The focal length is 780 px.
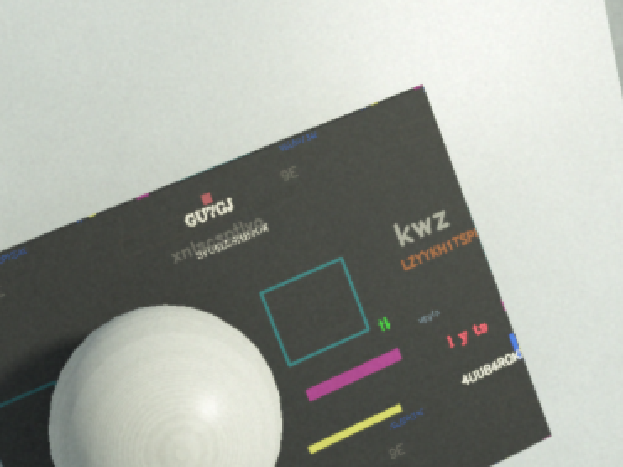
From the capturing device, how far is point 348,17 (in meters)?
0.270

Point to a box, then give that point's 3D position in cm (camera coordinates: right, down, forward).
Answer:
[331,320], at (0.6, 2.5, 23.2)

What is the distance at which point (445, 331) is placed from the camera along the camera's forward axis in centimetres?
24.3

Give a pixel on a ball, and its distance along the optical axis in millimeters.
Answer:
(165, 425), 162 millimeters

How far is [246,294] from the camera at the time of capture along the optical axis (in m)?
0.224

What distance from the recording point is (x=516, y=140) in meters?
0.289

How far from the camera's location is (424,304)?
24.1 cm

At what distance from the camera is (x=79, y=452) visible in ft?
0.542

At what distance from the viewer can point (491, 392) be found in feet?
0.811
